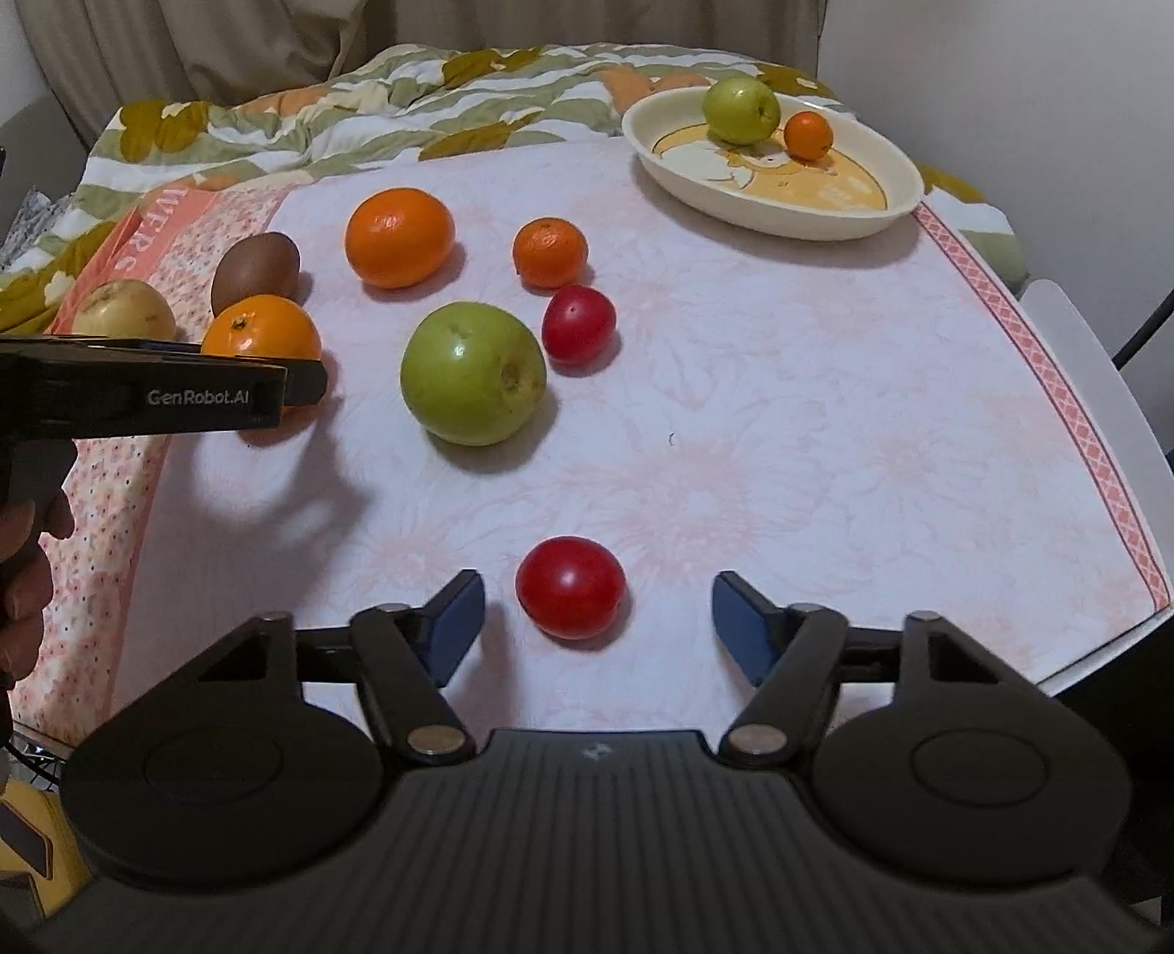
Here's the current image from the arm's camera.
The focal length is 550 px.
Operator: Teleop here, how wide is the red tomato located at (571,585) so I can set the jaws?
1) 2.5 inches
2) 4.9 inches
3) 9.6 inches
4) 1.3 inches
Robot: 4)
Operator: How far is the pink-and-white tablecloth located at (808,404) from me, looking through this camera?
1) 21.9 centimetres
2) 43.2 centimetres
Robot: 1)
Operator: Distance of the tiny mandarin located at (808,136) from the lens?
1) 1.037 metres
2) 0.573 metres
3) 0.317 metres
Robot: 3)
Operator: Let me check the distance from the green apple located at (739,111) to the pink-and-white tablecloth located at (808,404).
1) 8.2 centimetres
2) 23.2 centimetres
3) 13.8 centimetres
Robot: 2)
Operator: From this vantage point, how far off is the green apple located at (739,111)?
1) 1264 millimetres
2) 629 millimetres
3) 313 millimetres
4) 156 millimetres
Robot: 3)
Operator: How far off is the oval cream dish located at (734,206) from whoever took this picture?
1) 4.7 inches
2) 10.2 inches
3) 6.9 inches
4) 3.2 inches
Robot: 2)
